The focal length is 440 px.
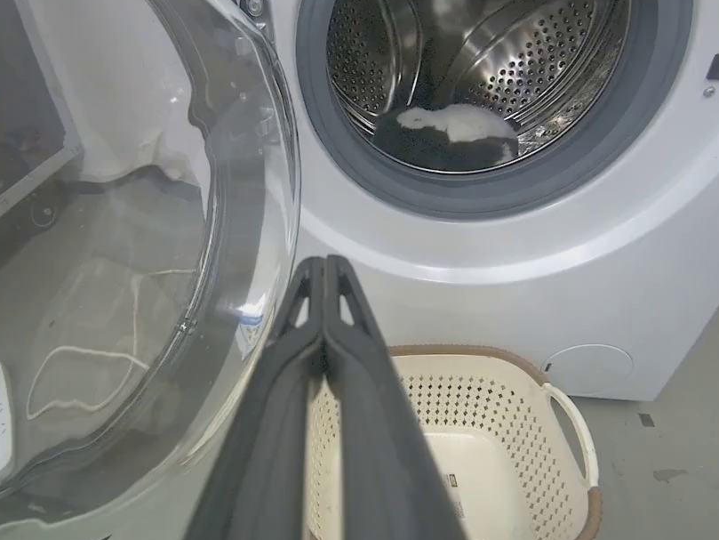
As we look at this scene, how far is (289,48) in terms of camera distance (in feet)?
1.292

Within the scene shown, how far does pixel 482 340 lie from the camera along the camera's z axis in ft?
1.940

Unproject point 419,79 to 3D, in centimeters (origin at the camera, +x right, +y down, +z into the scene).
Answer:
(10.0, -32.0, 72.1)

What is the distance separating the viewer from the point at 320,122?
0.437 m

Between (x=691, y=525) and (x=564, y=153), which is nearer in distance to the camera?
(x=564, y=153)

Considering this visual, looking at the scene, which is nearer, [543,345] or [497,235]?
[497,235]

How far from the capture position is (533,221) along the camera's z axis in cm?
48.8

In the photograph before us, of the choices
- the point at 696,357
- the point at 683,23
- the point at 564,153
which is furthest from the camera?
the point at 696,357

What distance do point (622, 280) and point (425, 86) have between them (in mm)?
430

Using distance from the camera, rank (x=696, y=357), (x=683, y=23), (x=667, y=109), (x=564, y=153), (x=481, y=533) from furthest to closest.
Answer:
(x=696, y=357)
(x=481, y=533)
(x=564, y=153)
(x=667, y=109)
(x=683, y=23)

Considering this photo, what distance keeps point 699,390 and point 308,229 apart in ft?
2.117

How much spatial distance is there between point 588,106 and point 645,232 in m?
0.143

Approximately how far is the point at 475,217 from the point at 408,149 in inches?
5.77

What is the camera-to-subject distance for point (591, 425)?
649mm

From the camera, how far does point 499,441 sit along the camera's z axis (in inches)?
23.78

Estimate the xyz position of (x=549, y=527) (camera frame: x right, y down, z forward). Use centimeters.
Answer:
(20.0, 27.3, 48.2)

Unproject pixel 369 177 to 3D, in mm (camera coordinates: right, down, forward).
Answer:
(10, -101, 475)

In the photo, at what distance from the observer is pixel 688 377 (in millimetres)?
704

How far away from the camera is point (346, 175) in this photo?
1.561 ft

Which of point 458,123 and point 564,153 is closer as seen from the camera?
point 564,153

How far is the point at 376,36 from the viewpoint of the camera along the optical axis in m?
0.677

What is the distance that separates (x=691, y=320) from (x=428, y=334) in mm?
308

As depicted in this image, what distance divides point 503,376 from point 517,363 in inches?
1.19
